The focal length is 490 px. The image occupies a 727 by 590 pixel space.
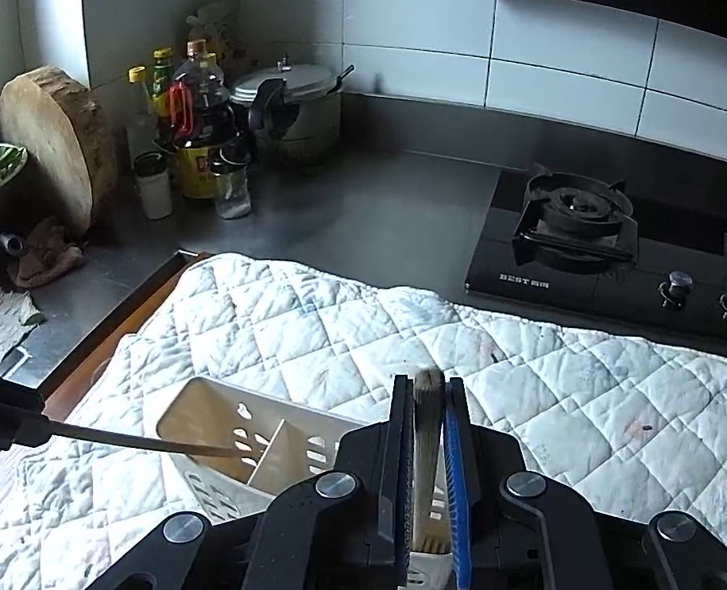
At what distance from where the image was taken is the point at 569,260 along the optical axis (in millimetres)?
716

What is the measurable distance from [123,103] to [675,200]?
3.806 feet

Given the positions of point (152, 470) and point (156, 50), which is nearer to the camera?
point (152, 470)

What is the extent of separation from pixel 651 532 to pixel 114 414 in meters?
0.509

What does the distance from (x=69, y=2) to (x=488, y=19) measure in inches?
32.33

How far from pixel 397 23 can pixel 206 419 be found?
2.955 ft

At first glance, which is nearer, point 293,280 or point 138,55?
point 293,280

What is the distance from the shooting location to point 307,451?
12.54 inches

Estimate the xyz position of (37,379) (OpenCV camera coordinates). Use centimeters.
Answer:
(-41.7, 11.0, 51.5)

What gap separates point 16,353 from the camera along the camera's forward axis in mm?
544

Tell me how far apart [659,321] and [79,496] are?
2.404 feet

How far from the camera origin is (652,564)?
5.8 centimetres

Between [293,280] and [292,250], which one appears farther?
[292,250]

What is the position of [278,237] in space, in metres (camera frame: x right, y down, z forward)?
(-0.136, -0.089, 0.768)

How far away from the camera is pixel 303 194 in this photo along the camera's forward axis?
88.2cm

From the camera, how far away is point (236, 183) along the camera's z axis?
802mm

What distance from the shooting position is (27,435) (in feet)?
0.565

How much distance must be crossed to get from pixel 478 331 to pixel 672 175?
659mm

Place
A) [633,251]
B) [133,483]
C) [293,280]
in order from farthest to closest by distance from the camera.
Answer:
1. [633,251]
2. [293,280]
3. [133,483]

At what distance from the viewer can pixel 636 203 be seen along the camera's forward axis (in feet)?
2.862

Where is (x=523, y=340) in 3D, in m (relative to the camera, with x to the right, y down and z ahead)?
(0.182, 0.053, 0.538)

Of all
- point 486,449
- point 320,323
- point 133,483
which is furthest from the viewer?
point 320,323

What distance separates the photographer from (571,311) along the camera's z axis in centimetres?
61.9
